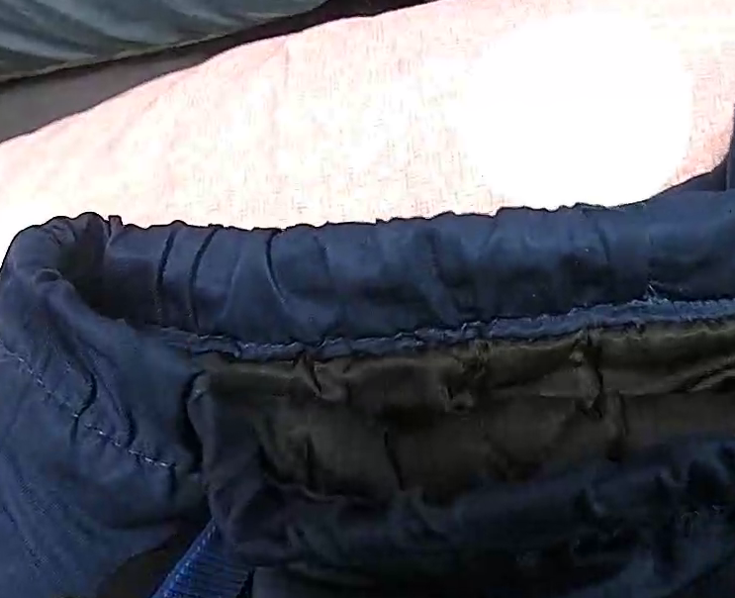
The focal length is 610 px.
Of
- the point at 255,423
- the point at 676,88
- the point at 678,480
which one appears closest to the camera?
the point at 678,480

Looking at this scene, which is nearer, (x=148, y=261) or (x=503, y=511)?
(x=503, y=511)

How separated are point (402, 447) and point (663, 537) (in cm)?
5.2

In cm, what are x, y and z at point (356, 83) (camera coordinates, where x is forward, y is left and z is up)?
(18.9, 0.6, 6.9)

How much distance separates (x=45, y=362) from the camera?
12.9 cm

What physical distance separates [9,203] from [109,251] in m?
0.116

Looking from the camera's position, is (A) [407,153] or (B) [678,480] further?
(A) [407,153]

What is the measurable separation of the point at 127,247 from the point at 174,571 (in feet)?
0.277

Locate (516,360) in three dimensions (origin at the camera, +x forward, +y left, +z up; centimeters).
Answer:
(10.7, -2.7, -1.1)

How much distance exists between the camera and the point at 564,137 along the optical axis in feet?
0.540

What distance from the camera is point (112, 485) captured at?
12.0 cm

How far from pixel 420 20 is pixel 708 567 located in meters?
0.183

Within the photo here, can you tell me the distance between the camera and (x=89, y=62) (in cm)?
102.7

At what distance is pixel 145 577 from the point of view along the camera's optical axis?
0.083 m

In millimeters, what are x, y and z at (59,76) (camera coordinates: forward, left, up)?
(1133, 684, 460)

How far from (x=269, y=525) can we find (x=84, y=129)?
0.622 ft

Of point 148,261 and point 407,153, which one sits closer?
point 148,261

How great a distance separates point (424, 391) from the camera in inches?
4.37

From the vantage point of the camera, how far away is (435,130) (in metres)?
0.177

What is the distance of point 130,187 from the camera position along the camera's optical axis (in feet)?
0.660

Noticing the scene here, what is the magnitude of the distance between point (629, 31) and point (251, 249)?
0.443ft

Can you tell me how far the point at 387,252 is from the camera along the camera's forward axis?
0.122m

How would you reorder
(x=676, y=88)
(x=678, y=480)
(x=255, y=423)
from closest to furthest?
(x=678, y=480), (x=255, y=423), (x=676, y=88)
